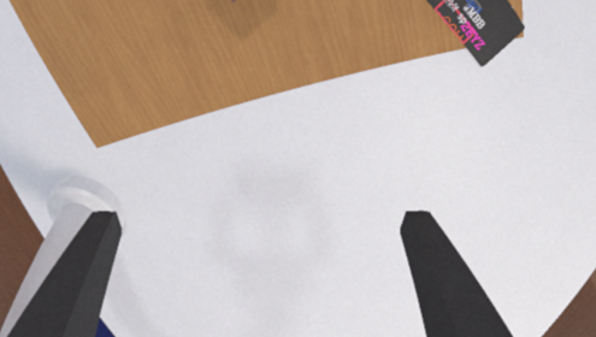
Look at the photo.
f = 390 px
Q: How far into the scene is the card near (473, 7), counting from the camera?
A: Relative to the camera, the card near (473, 7) sits at a depth of 263 millimetres.
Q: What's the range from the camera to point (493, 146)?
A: In camera coordinates, point (493, 146) has a depth of 348 millimetres.
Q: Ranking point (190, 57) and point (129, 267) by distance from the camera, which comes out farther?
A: Between point (190, 57) and point (129, 267), the more distant from the lens is point (129, 267).
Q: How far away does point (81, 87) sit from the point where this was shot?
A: In this image, the depth of point (81, 87) is roughly 294 millimetres.
